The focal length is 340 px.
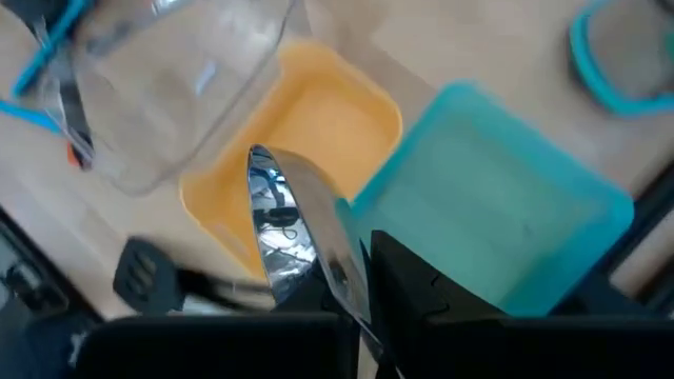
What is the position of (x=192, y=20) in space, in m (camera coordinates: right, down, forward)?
(-0.183, -0.213, 0.433)

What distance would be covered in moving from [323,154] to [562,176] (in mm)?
248

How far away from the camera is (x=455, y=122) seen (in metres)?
0.365

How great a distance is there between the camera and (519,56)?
0.358m

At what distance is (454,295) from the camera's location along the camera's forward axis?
0.214 ft

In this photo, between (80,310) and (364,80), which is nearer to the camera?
(364,80)

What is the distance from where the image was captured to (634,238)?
0.315 m

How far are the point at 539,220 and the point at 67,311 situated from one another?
557mm

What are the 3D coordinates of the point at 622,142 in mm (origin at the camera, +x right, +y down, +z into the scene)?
(284, -44, 334)

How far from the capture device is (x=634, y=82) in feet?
1.046

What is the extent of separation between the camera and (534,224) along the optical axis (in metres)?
0.343

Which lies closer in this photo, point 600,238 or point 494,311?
point 494,311

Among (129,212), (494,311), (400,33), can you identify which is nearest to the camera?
(494,311)

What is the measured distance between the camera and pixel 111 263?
0.434 metres

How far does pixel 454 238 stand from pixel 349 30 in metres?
0.262

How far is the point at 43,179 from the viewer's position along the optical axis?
18.17 inches

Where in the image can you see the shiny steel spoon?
[286, 228]

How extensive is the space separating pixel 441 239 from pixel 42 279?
497mm
